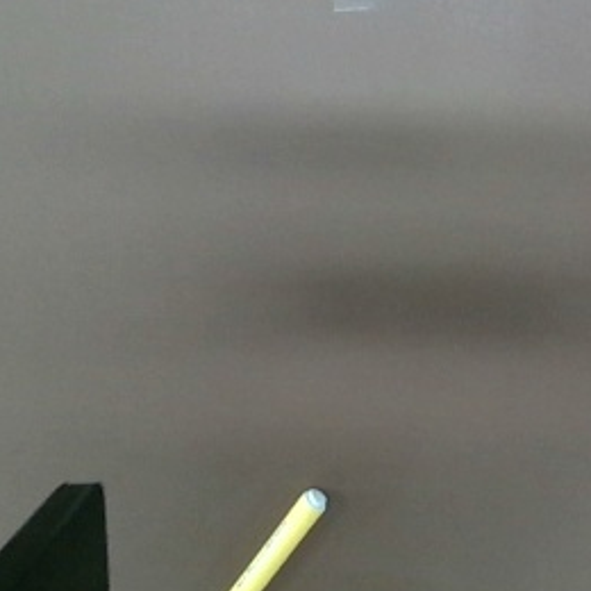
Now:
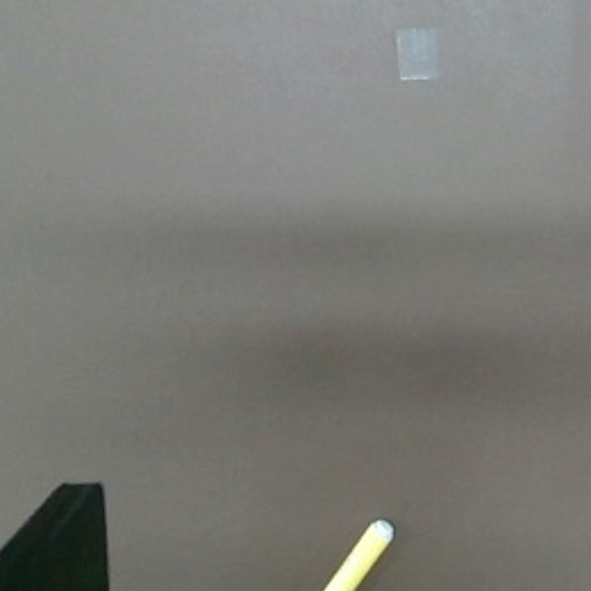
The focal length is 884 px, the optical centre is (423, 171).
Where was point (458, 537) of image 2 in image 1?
[397, 508]
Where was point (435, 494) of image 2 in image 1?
[372, 463]
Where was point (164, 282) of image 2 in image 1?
[75, 233]
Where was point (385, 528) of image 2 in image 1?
[317, 498]
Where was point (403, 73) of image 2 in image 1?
[337, 4]
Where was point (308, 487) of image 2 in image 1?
[235, 453]
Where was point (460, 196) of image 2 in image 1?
[401, 144]
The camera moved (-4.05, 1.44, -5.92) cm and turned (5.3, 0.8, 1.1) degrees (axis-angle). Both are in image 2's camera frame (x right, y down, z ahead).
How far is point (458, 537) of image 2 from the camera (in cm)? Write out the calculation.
Match in image 1: (397, 508)
Lens distortion: small
Corrected for the turn = (397, 508) rotated by (-5.3, -0.8, -1.1) degrees = (391, 606)
Shift in y = 606 - 537 = 69 px
Pixels from centre = 606 - 171 = 435 px
Depth = (focal length * move down - pixels from centre * move ahead) / shift = (884 * 1.44 - 435 * (-5.92)) / 69 = (1272.96 - (-2575.2)) / 69 = 3848.16 / 69 = 55.8 cm
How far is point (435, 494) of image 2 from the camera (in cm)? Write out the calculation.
Match in image 1: (372, 463)
Lens distortion: small
Corrected for the turn = (372, 463) rotated by (-5.3, -0.8, -1.1) degrees = (364, 558)
Shift in x = 364 - 435 = -71 px
Pixels from centre = 364 - 423 = -59 px
Depth = (focal length * move right - pixels from centre * move ahead) / shift = (884 * (-4.05) - (-59) * (-5.92)) / (-71) = (-3580.2 - 349.28) / (-71) = -3929.48 / (-71) = 55.3 cm
